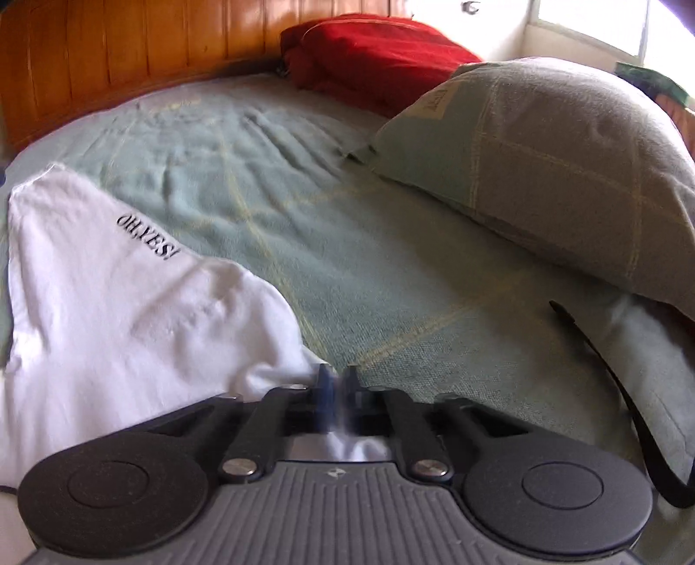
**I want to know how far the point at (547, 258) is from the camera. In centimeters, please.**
23.5 centimeters

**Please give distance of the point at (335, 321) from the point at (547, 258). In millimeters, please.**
195 millimeters

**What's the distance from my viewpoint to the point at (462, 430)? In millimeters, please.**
69 millimeters

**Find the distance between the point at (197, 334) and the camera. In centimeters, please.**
16.3 centimeters

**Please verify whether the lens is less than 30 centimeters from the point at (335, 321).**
Yes

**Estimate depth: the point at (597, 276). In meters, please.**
0.207 meters

